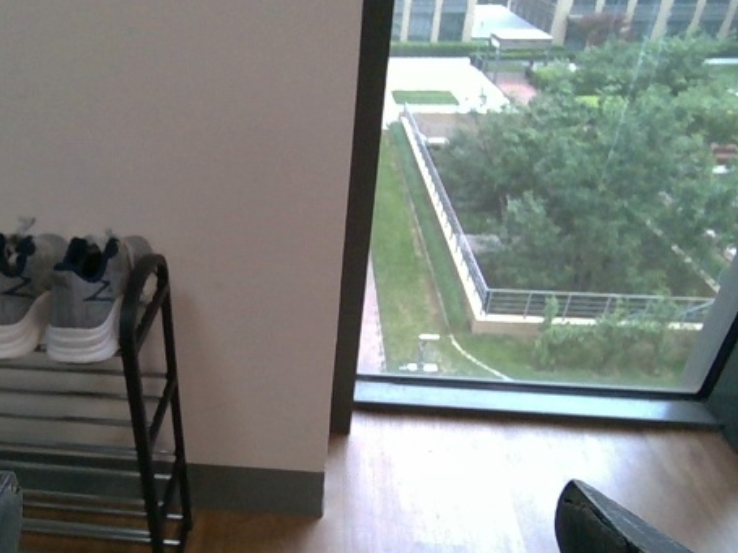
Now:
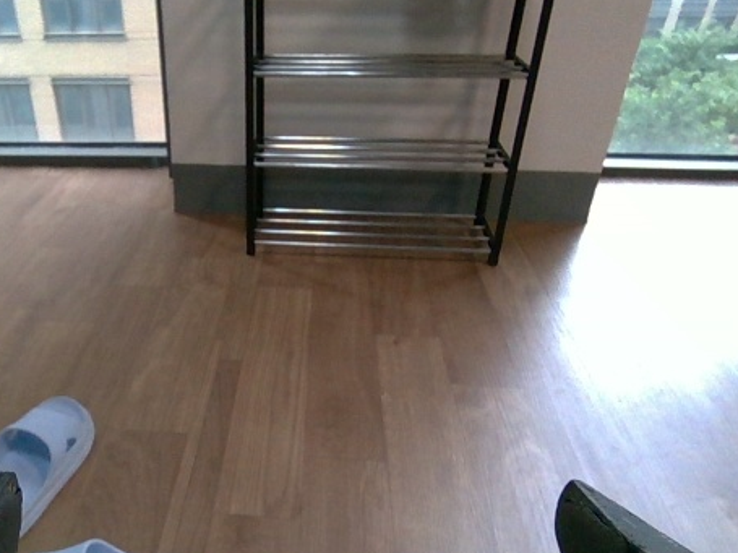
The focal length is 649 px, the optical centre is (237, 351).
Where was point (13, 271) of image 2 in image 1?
hidden
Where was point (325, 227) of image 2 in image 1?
hidden
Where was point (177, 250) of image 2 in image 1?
hidden
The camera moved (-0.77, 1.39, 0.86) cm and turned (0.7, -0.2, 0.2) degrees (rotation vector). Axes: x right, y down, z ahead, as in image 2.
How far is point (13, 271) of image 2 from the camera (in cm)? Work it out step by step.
Same point in image 1: hidden, so can't triangulate
Depth by eye ~ 128.1 cm
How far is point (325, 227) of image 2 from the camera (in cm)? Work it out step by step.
Same point in image 1: hidden, so can't triangulate
Depth by eye ~ 144.7 cm
